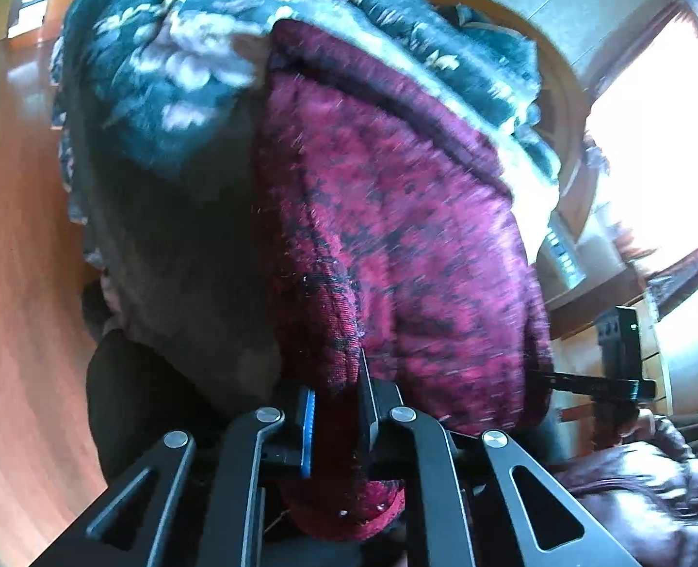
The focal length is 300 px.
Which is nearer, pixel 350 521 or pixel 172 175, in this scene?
pixel 350 521

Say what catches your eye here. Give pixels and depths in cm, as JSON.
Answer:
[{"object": "folded quilt", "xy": [457, 58], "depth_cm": 85.0}, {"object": "dark teal floral quilt", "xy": [151, 82], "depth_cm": 17.4}, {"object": "dark red quilted garment", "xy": [398, 232], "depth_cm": 16.5}]

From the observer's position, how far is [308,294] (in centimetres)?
10.4

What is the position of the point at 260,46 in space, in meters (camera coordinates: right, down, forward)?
(-0.113, -0.316, 0.292)

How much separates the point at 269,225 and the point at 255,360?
0.079m

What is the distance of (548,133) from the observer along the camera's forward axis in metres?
1.304

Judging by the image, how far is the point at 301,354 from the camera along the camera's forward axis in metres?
0.104

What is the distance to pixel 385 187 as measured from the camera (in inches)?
6.92

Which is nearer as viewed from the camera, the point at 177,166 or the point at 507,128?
the point at 177,166

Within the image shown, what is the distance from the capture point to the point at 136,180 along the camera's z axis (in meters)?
0.155

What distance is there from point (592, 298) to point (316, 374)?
209.2 centimetres

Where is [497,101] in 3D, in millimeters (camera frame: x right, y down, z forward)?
(553, -665, 853)

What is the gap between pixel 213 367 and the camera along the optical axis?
16.4 centimetres

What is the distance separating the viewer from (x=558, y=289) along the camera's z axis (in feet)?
4.537

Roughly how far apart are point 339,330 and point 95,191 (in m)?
0.242

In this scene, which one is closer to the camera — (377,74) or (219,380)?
(219,380)

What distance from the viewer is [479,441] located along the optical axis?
6.6 centimetres

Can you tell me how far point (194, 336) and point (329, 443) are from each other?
112mm
